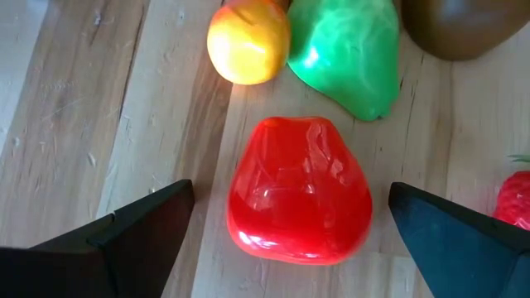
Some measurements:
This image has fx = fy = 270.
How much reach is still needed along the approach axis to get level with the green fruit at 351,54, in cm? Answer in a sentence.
Along the gripper's pointing direction, the green fruit at 351,54 lies ahead of the fingertips by 0.8 centimeters.
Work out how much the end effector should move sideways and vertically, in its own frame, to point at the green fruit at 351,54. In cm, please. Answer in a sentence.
To line the gripper up with the green fruit at 351,54 in its own frame, it should move 2.1 centimeters to the right and 5.5 centimeters up.
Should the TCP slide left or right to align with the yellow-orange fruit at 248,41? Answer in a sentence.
The lateral correction needed for the yellow-orange fruit at 248,41 is to the left.
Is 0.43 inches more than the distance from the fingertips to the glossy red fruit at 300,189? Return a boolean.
false
